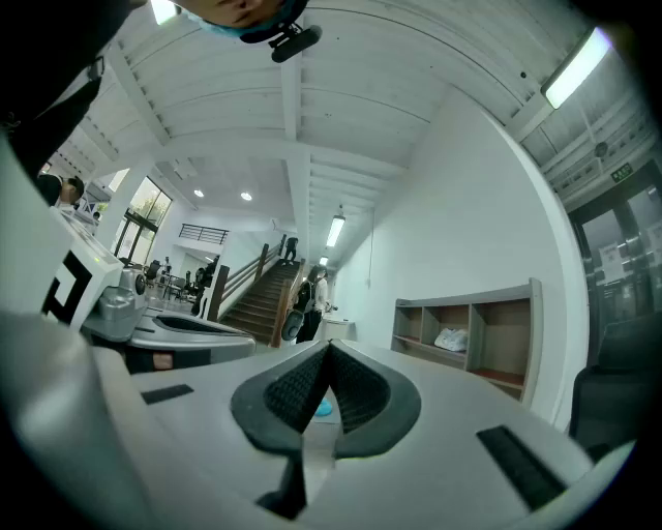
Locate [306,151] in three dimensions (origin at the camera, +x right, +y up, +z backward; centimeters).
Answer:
(-26.8, 125.5, -152.0)

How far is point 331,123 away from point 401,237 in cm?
140.6

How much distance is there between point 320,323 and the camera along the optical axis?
2183 mm

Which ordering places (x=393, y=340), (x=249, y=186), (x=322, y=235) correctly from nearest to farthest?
(x=393, y=340)
(x=249, y=186)
(x=322, y=235)

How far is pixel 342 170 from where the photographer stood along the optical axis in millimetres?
1912

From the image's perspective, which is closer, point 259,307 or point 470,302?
point 470,302

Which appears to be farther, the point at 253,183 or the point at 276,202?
the point at 276,202

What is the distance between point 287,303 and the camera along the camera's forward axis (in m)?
2.755

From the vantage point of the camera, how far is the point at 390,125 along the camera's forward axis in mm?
1224

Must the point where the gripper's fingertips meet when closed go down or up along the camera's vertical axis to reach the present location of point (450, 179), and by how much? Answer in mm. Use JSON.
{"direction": "up", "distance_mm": 636}

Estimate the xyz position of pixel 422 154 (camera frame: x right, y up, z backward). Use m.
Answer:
(0.896, 1.061, -1.208)

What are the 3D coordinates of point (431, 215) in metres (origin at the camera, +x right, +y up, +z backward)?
(0.774, 0.365, -1.043)

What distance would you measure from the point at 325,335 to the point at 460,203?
209.9cm

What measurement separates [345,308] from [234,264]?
272.5 cm

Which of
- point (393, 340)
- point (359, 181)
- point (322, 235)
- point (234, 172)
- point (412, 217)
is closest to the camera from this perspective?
point (393, 340)

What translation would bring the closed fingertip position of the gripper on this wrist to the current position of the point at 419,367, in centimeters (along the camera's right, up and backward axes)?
(5.0, 0.3, 4.6)

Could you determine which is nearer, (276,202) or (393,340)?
(393,340)

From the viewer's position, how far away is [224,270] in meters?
2.833

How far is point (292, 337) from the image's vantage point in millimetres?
1951

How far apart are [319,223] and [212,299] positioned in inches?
106.57

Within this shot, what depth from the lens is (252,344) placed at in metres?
0.125

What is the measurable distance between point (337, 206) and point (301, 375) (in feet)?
9.382

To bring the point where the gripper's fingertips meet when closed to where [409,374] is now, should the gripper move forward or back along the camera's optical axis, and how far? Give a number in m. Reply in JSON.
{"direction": "back", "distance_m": 0.050}

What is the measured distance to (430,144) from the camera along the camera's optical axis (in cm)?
106.9

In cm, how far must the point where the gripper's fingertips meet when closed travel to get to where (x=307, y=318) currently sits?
208.7

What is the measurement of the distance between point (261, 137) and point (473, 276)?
2215mm

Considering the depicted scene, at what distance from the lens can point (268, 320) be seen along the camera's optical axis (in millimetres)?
3060
